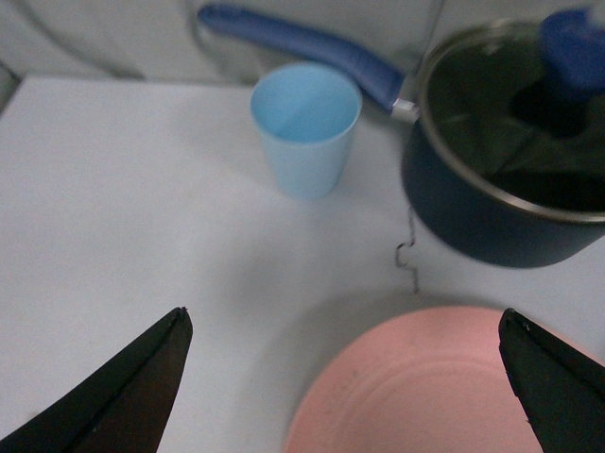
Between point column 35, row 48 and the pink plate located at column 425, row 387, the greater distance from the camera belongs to point column 35, row 48.
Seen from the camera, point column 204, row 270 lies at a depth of 0.291 meters.
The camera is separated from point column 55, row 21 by 0.315 meters.
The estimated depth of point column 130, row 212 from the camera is 0.318 meters.
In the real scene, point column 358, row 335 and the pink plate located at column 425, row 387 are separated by 0.054 meters, point to point.
